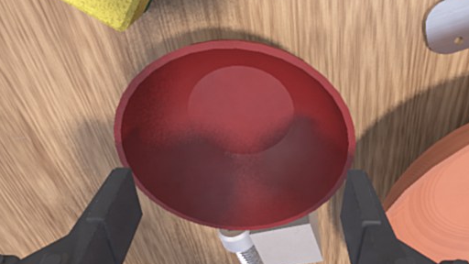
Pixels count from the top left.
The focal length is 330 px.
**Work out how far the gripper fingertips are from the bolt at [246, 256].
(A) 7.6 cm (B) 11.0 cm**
(B) 11.0 cm

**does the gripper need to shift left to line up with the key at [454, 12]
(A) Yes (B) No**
(B) No

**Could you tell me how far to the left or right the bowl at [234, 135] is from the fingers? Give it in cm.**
Left 0.8 cm.

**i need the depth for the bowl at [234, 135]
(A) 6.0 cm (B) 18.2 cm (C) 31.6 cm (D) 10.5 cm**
(B) 18.2 cm

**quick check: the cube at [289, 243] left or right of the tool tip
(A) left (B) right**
(B) right

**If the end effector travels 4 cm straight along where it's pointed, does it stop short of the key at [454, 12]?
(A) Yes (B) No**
(A) Yes

